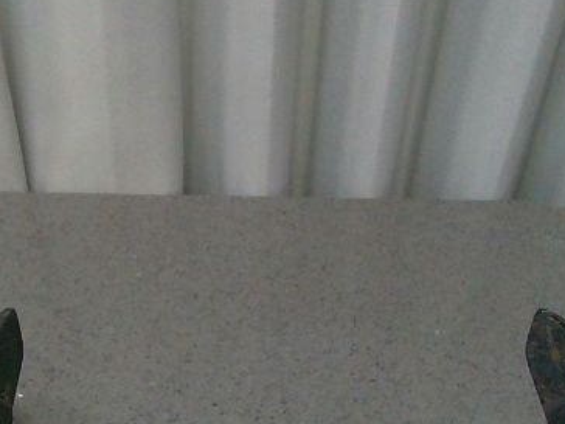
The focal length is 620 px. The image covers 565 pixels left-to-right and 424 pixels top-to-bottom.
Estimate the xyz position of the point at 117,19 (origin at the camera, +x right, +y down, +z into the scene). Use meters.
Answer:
(-0.152, -0.178, 0.551)

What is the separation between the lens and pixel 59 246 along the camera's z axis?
0.58 m

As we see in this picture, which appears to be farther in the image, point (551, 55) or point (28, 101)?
point (551, 55)

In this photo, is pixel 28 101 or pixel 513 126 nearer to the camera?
pixel 28 101

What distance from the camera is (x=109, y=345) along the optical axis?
479 millimetres

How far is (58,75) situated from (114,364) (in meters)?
0.30

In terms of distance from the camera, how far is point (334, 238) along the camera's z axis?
62.0 cm

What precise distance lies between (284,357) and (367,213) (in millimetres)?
227

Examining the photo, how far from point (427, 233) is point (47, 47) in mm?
418

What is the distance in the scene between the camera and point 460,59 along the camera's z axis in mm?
661

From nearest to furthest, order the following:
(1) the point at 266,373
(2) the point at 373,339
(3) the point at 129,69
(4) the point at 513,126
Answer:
(1) the point at 266,373, (2) the point at 373,339, (3) the point at 129,69, (4) the point at 513,126

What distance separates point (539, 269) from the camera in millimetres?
605

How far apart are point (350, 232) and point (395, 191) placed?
13.4 cm

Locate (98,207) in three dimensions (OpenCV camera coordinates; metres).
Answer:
(-0.194, -0.005, 0.638)

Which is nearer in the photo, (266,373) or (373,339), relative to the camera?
(266,373)

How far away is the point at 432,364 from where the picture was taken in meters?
0.49

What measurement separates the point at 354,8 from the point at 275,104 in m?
0.12

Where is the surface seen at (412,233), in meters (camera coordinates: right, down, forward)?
(0.128, 0.021, 0.638)

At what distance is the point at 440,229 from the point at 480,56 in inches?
7.08

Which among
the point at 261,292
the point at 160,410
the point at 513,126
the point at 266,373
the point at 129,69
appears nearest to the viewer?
the point at 160,410

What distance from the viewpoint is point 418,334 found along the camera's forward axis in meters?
0.52

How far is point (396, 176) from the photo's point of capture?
0.73m

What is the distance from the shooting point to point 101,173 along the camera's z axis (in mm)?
652
